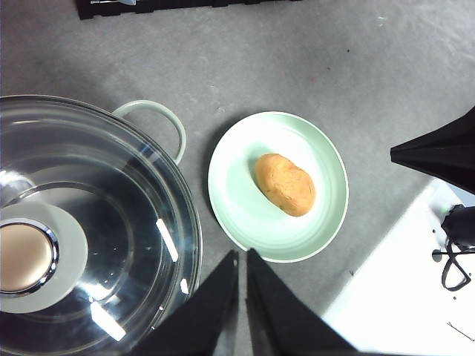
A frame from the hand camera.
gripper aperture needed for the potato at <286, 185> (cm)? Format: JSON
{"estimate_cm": 6}
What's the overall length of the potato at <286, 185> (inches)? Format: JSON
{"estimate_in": 4}
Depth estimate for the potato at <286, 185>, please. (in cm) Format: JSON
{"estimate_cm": 43}
